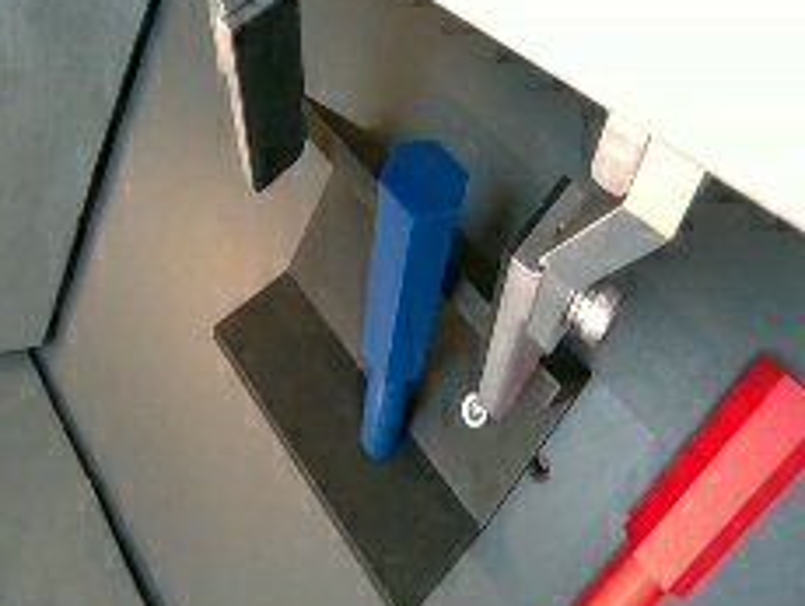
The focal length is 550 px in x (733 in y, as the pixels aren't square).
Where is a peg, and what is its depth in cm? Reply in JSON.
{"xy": [407, 295], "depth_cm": 14.6}
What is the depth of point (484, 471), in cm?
20.2
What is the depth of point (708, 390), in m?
0.169
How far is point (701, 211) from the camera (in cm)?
16.8
